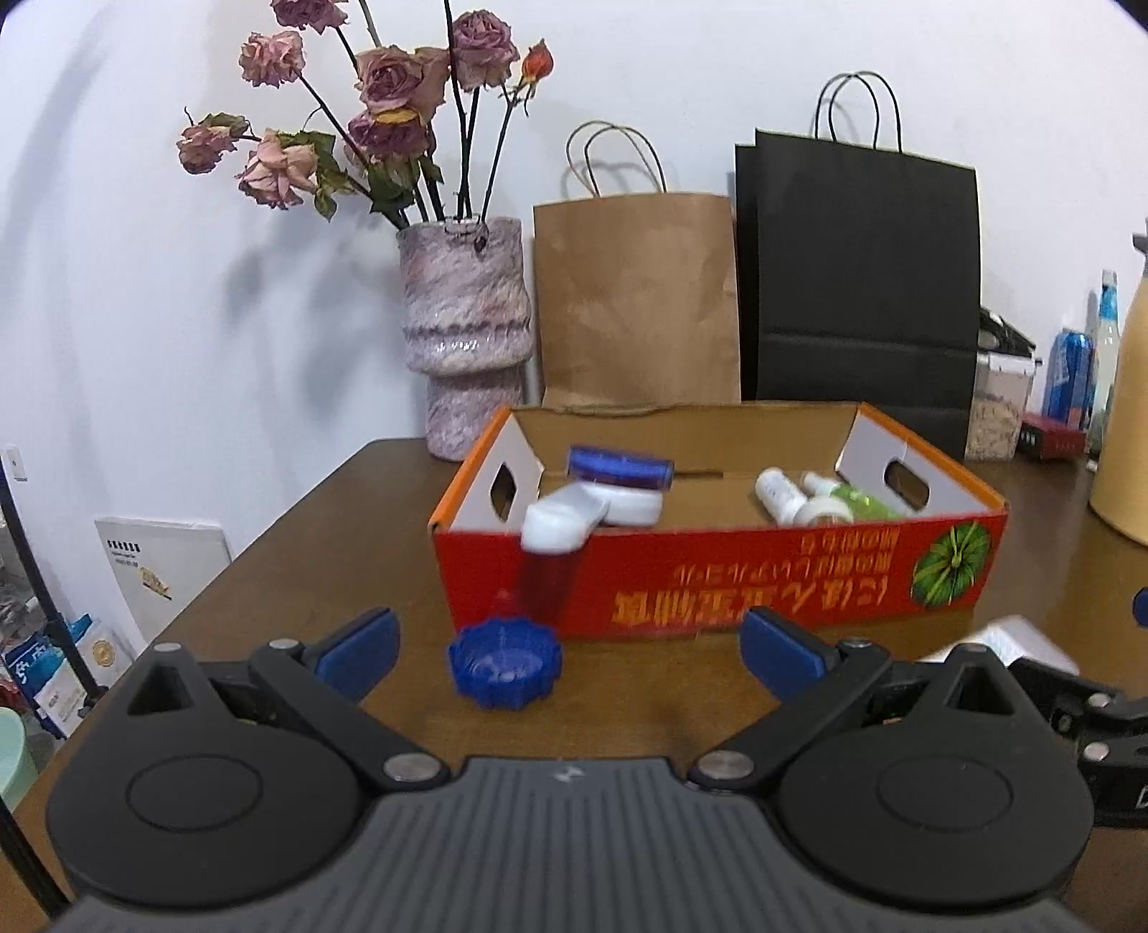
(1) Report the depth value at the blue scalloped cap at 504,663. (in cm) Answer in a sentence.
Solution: The estimated depth of the blue scalloped cap at 504,663 from the camera is 23.8 centimeters.
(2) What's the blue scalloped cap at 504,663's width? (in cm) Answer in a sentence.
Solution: Width-wise, the blue scalloped cap at 504,663 comes in at 5.2 centimeters.
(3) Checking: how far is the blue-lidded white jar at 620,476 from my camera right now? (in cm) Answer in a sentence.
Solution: From the lens, the blue-lidded white jar at 620,476 is about 30.3 centimeters away.
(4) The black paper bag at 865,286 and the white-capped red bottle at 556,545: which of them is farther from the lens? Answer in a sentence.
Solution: Of the black paper bag at 865,286 and the white-capped red bottle at 556,545, the one farther from the camera is the black paper bag.
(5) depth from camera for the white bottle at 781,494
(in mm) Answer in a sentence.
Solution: The camera sees the white bottle at 781,494 at a depth of 370 millimeters.
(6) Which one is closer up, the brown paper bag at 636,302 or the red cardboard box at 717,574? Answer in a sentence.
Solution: Looking at the brown paper bag at 636,302 and the red cardboard box at 717,574, the camera sits closer to the red cardboard box.
